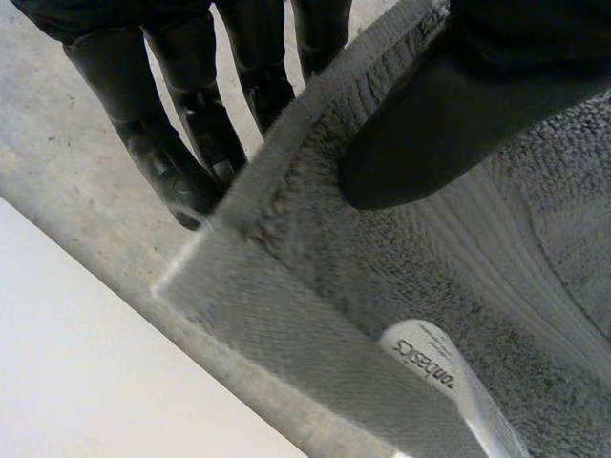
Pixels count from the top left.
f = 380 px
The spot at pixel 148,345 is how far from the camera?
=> Approximately 0.654 meters.
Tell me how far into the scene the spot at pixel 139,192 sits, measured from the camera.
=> Around 0.683 meters.
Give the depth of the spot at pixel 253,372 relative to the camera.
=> Roughly 0.672 meters.
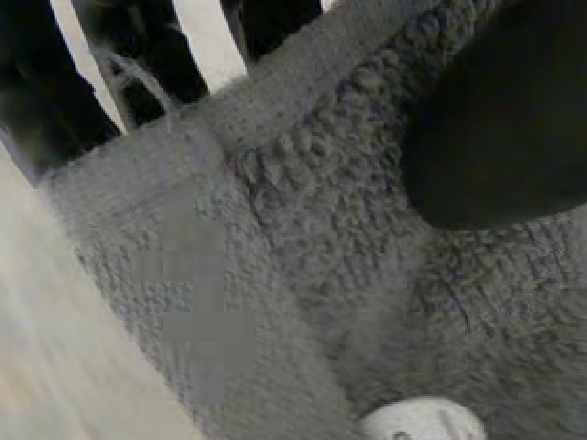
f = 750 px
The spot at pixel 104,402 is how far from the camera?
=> Approximately 0.579 meters.
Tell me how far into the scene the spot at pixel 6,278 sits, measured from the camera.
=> Around 0.631 meters.
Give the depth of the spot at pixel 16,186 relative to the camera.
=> Roughly 0.657 meters.
